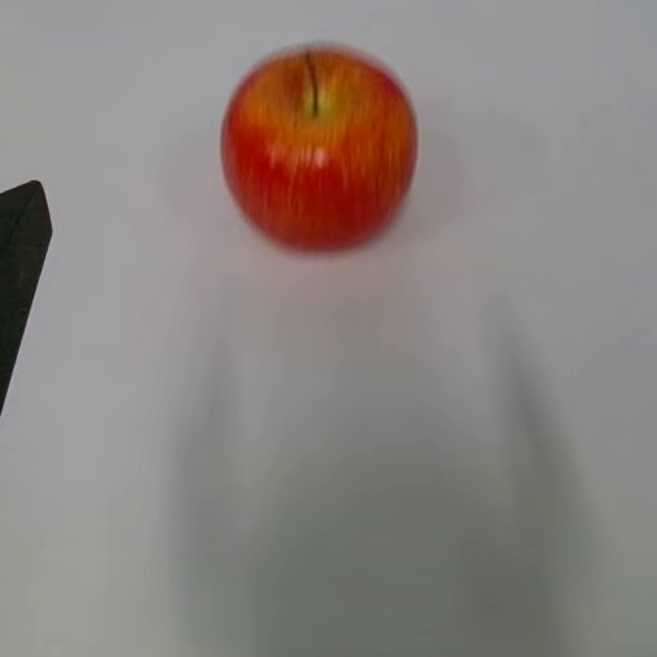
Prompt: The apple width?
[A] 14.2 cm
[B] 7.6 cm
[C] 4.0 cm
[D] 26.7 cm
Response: B

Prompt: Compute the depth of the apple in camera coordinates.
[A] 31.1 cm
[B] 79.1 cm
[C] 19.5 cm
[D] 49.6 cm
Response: A

